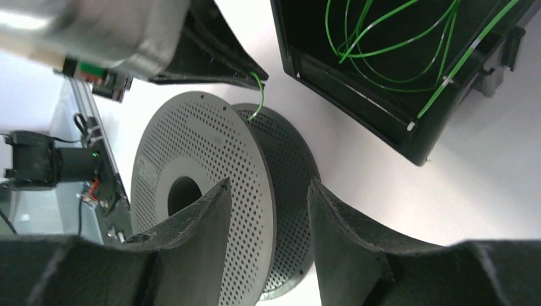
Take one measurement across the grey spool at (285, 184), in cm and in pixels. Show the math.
True size: about 14.9 cm
Opposite edges: (280, 115), (294, 286)
Size in the image = sqrt((294 - 280)^2 + (286 - 115)^2) = 172 px
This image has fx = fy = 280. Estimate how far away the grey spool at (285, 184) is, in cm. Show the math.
Depth = focal length * true size / size in the image = 280 * 14.9 / 172 = 24.3 cm
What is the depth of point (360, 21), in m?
0.20
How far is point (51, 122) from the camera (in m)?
0.74
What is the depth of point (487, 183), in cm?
15.5
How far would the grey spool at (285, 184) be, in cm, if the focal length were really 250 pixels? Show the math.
Depth = focal length * true size / size in the image = 250 * 14.9 / 172 = 21.7 cm
